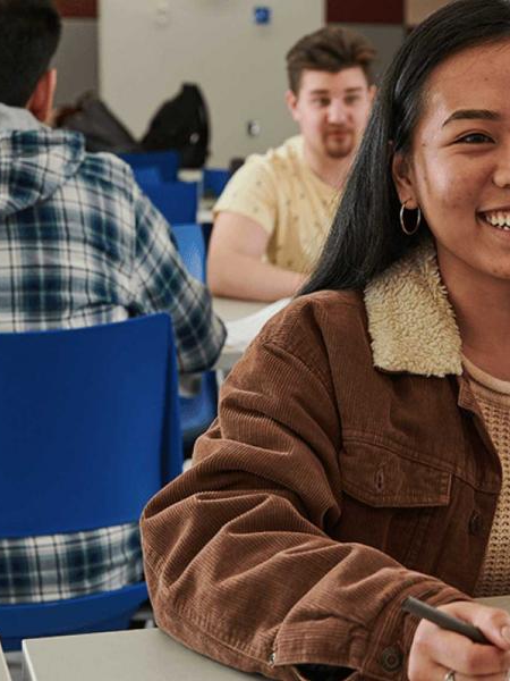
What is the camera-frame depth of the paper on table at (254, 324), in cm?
321.5
